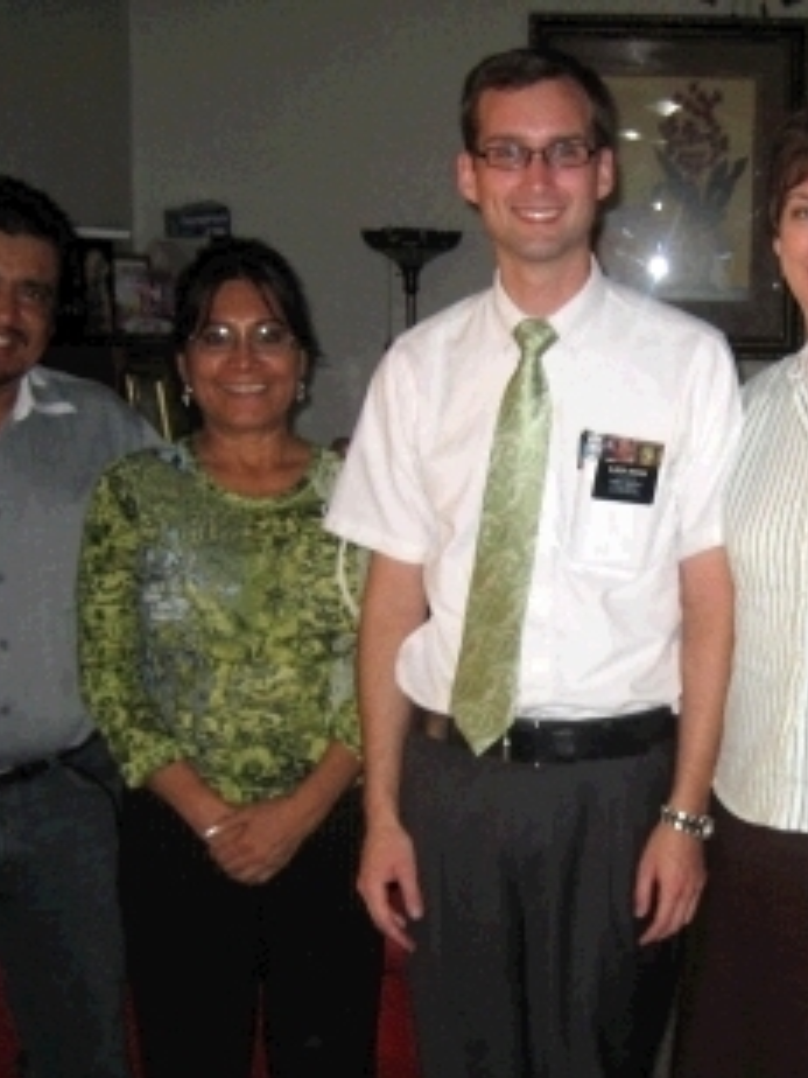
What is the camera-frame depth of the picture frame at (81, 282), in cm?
419.1
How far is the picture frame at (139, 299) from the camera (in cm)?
440.2
